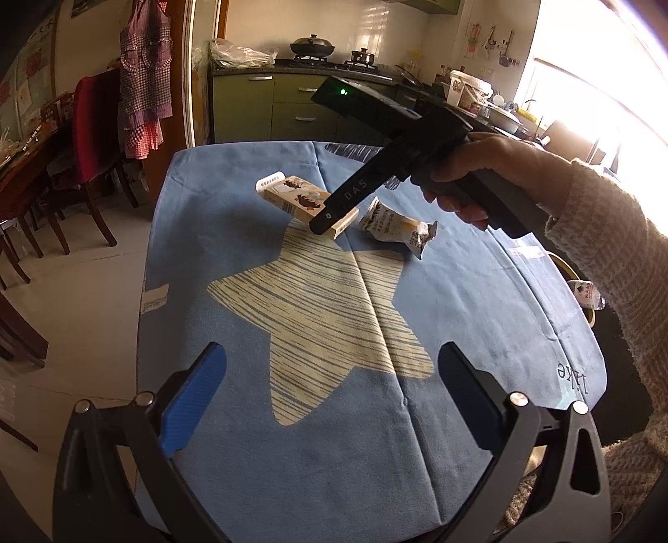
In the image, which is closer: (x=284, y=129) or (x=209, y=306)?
(x=209, y=306)

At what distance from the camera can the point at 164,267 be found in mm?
243

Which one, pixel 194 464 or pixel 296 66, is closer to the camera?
pixel 194 464

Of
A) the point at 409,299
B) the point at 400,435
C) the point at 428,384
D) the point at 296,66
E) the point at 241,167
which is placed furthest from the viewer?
the point at 296,66

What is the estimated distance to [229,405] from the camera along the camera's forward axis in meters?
0.161

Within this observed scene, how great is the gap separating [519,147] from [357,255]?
0.196m

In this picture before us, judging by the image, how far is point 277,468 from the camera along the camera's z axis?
137mm

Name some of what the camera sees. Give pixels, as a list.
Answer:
- small bottle (586,292)

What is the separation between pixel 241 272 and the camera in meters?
0.243

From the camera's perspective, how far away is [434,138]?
0.488ft

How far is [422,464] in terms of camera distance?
14.8 cm

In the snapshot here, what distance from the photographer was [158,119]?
76.9 cm

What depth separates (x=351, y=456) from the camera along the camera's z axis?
0.492ft

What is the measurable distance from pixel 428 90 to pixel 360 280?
1875 mm

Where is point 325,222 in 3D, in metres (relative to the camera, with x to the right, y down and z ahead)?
(-0.006, -0.051, 0.249)

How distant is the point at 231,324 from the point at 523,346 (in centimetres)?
31.5

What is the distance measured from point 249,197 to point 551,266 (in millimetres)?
535

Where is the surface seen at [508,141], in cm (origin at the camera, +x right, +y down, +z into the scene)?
(12.7, -9.5, 13.4)
